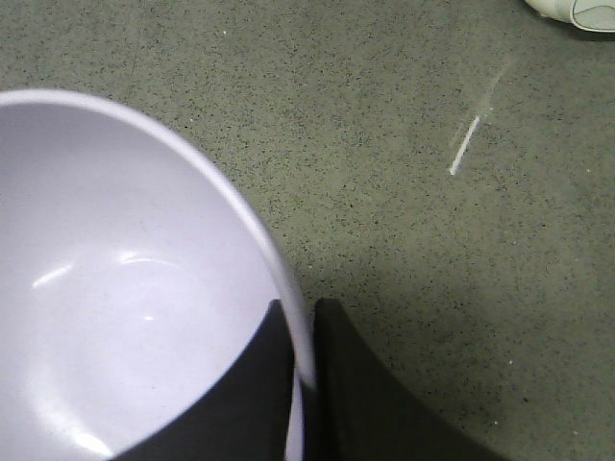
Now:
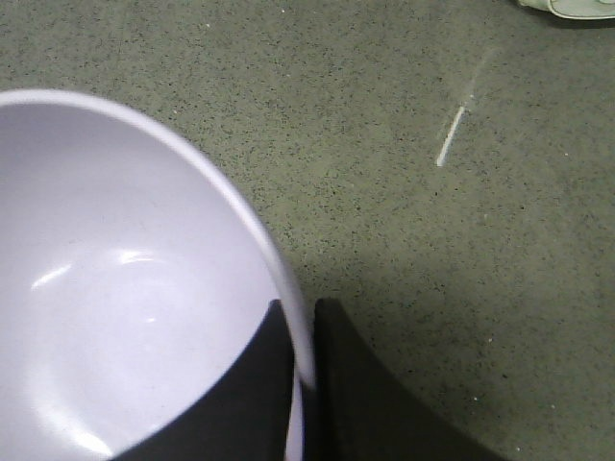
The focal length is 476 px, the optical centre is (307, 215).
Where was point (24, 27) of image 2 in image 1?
[39, 31]
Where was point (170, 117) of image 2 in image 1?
[186, 126]
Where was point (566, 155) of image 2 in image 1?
[588, 171]
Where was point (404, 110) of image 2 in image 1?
[422, 123]
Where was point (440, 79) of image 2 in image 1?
[459, 91]
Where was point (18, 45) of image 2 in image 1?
[33, 50]
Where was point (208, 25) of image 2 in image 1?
[224, 32]
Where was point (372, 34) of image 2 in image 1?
[390, 43]
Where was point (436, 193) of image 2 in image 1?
[456, 208]
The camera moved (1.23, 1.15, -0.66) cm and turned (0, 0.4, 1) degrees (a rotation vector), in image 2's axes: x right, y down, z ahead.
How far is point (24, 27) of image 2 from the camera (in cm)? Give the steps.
In image 1: (39, 31)
Lens distortion: small
With the camera's turn undone = (39, 31) rotated by (0, -0.4, -1) degrees = (31, 35)
Shift in y = 35 - 27 = 8 px, too small to triangulate
Depth ~ 51.7 cm
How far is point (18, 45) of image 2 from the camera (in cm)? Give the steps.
In image 1: (33, 50)
Lens distortion: small
With the camera's turn undone = (33, 50) rotated by (0, -0.4, -1) degrees = (26, 54)
Shift in y = 54 - 45 = 9 px, too small to triangulate
Depth ~ 50.5 cm
